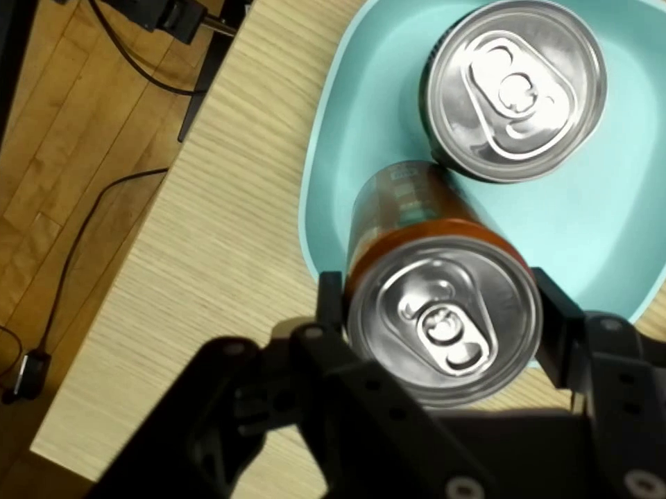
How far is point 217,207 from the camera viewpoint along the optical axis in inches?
11.13

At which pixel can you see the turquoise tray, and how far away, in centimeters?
(660, 181), 26.6 centimeters

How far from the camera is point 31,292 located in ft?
3.67

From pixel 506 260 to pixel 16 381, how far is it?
1331 mm

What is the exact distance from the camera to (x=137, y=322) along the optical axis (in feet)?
1.00

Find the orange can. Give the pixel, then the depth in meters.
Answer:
(445, 319), 0.141 meters

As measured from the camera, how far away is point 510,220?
0.28 meters

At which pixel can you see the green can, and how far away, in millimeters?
(518, 89), 157 millimeters

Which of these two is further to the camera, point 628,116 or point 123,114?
point 123,114

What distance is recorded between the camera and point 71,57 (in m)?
0.97

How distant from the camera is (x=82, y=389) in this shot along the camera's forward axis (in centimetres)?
32.0

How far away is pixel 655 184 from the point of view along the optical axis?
0.27 meters

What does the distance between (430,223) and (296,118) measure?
0.478ft

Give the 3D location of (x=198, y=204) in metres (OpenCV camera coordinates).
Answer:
(-0.075, -0.025, 0.283)

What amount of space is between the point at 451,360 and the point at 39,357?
4.066 feet

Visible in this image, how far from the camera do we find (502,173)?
6.57 inches

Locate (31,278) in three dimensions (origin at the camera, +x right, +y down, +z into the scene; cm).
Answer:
(-65.3, 6.2, 110.8)

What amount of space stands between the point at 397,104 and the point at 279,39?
68 millimetres

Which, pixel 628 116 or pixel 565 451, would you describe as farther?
pixel 628 116

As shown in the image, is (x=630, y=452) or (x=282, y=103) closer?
(x=630, y=452)
